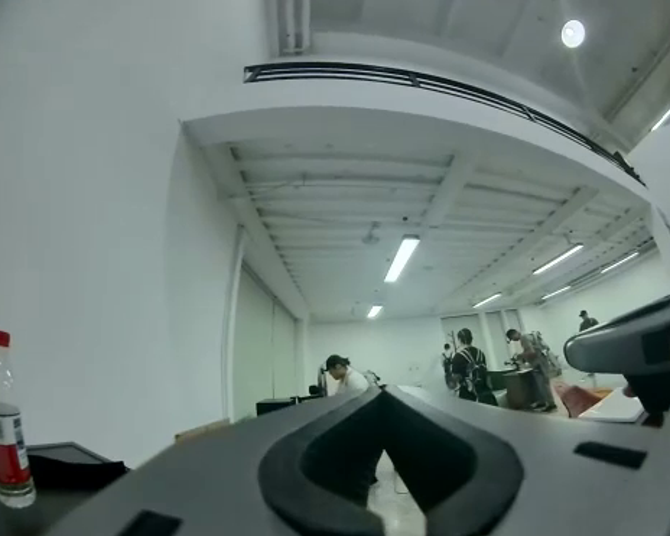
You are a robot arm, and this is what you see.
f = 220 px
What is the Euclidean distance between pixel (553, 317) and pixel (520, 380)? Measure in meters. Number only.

2.55

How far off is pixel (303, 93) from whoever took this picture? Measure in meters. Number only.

1.15

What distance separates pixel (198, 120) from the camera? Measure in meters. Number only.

1.12

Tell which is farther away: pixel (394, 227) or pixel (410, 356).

pixel (410, 356)

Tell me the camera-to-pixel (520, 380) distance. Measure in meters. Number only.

2.69

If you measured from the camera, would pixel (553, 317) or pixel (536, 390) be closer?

pixel (536, 390)

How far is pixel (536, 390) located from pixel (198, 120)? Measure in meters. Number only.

5.18

